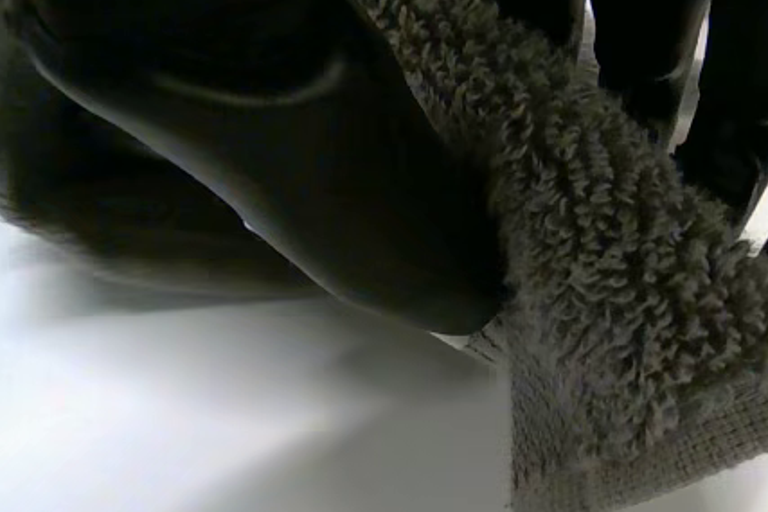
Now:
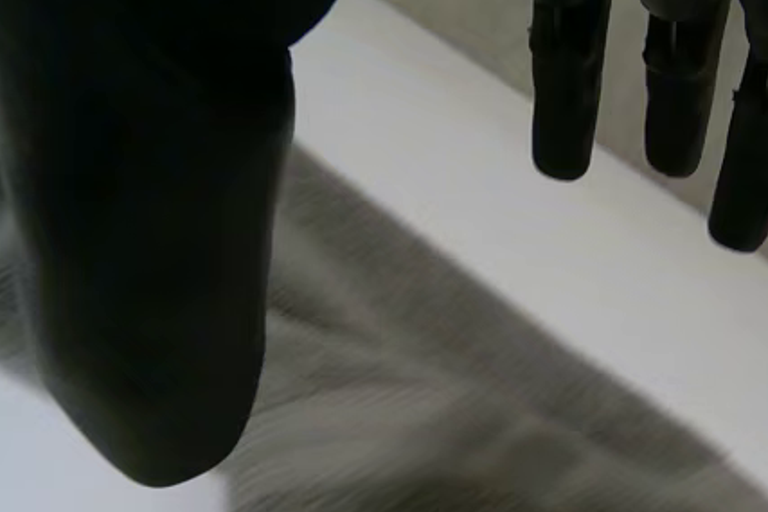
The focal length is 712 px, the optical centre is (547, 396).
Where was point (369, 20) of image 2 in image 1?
out of view
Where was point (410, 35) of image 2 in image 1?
out of view
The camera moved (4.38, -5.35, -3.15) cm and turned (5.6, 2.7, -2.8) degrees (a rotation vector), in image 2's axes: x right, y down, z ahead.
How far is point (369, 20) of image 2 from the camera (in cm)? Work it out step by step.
Match in image 1: out of view, so can't triangulate
Estimated depth ≈ 77.4 cm
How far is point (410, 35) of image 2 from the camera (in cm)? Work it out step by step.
Match in image 1: out of view, so can't triangulate
Estimated depth ≈ 80.1 cm
